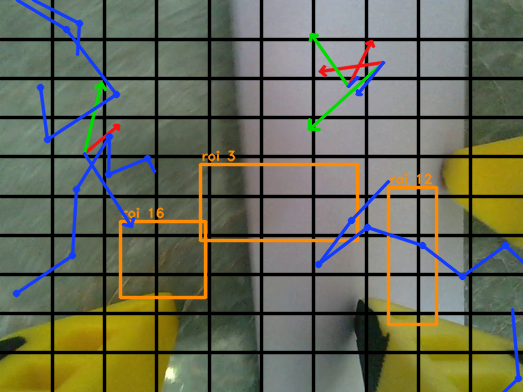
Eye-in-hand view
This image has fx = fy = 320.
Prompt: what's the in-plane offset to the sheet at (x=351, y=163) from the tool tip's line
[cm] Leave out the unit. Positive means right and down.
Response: [3.0, -3.5]

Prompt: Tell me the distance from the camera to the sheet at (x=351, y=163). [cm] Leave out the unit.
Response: 10.6

